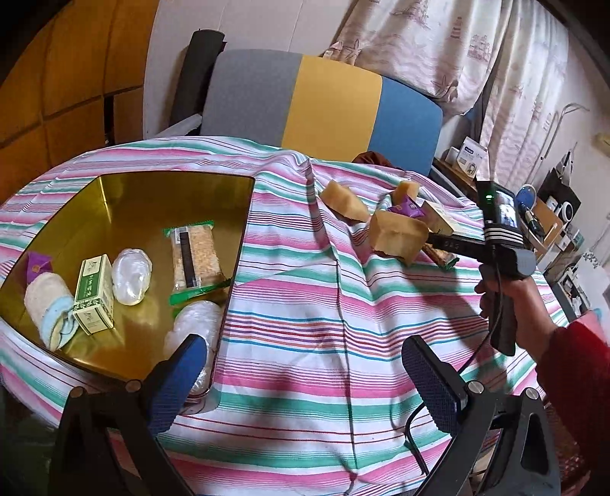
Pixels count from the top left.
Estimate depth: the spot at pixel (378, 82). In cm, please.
about 76.5 cm

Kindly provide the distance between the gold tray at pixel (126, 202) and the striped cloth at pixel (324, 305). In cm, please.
about 34.1 cm

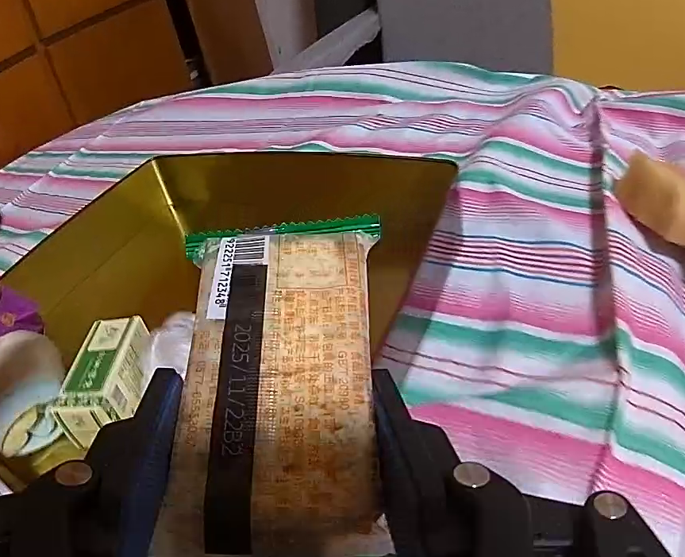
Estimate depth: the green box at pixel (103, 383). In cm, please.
about 21.2 cm

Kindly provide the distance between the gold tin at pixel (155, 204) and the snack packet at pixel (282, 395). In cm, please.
about 35.0 cm

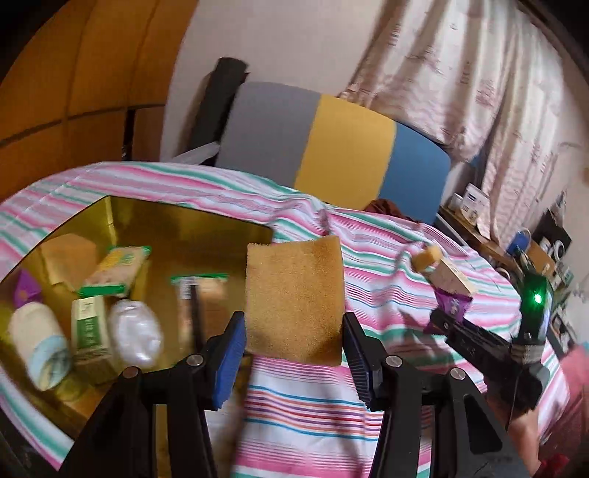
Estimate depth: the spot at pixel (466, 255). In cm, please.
about 68.7 cm

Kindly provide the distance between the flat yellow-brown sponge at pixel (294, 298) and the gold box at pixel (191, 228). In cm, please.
about 21.1 cm

